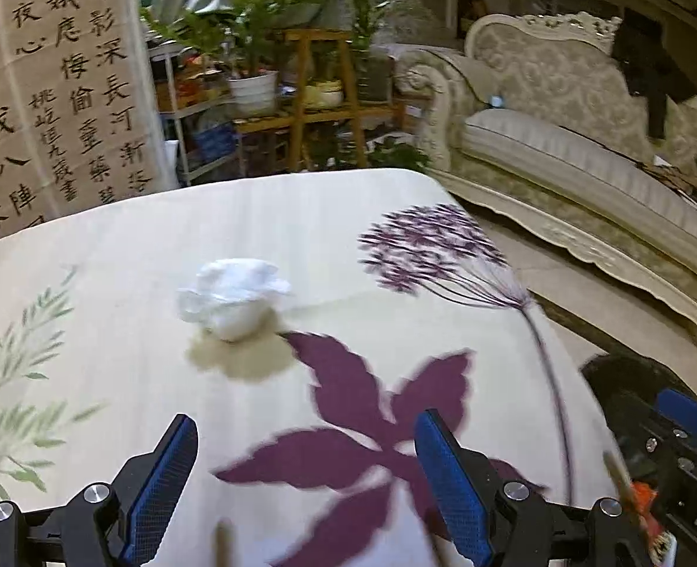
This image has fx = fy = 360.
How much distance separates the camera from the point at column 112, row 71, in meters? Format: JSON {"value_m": 0.64}
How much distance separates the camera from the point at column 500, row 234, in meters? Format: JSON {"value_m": 1.46}
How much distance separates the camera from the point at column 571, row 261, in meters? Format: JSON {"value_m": 1.36}
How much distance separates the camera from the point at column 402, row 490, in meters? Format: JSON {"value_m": 0.12}
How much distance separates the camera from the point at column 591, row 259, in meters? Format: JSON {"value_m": 1.25}
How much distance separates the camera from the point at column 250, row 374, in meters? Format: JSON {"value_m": 0.16}
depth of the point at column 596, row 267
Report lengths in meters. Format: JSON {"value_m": 1.35}
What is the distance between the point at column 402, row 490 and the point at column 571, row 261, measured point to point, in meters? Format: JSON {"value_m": 1.58}
